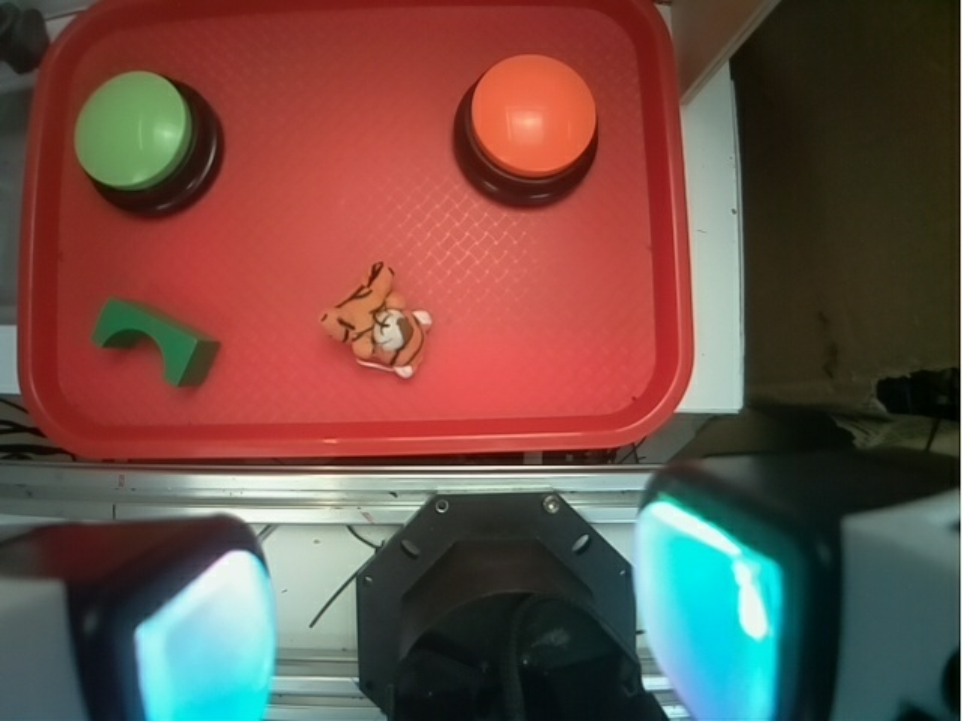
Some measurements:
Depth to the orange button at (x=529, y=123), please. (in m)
about 0.264 m
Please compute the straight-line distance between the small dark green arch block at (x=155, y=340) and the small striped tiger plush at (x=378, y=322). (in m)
about 0.140 m
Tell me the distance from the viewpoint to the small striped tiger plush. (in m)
about 0.260 m
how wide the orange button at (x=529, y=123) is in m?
about 0.070 m
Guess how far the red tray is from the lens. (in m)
about 0.294 m
